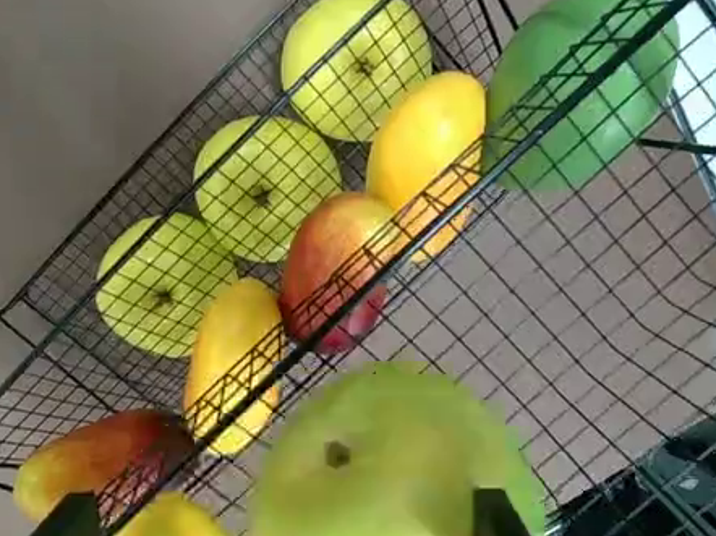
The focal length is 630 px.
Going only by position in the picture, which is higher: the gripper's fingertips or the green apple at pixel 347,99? the green apple at pixel 347,99
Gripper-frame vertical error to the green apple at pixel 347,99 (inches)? 5.6 up
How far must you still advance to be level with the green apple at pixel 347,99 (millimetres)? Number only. 301
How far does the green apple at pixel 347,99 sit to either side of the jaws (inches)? 0.9 right
